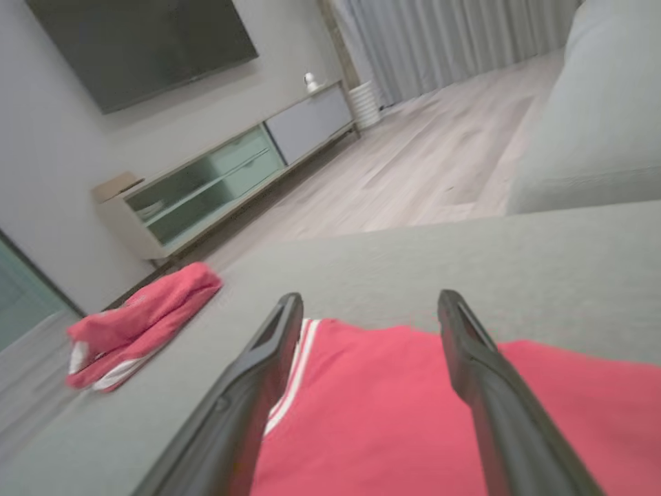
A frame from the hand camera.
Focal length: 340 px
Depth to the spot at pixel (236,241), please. 2.04 meters.
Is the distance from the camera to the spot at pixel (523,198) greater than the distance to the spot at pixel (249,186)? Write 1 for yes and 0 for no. 0
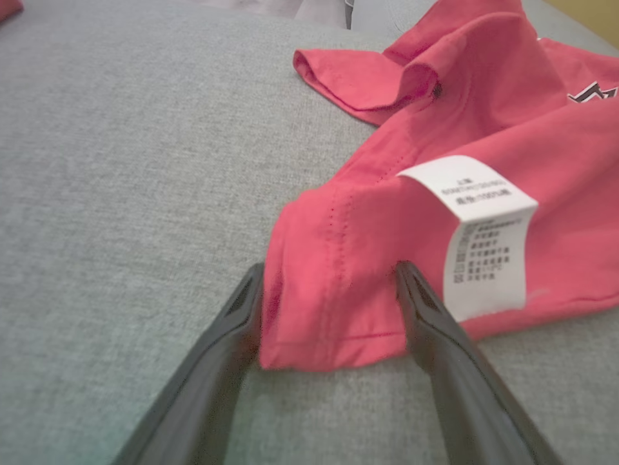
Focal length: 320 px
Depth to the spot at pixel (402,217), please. 0.10 meters.
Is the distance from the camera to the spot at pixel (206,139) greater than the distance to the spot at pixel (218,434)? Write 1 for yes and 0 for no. 1
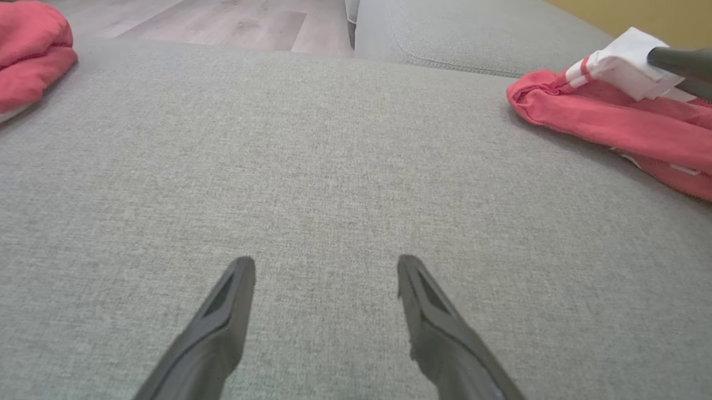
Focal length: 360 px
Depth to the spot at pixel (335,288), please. 0.15 meters.
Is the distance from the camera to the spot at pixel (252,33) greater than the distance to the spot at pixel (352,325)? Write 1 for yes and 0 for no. 1
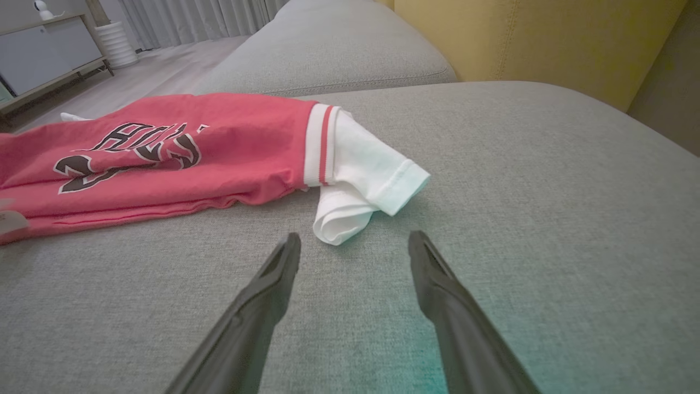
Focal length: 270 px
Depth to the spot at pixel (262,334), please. 0.07 meters.
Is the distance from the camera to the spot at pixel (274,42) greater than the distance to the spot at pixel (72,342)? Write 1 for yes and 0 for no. 1
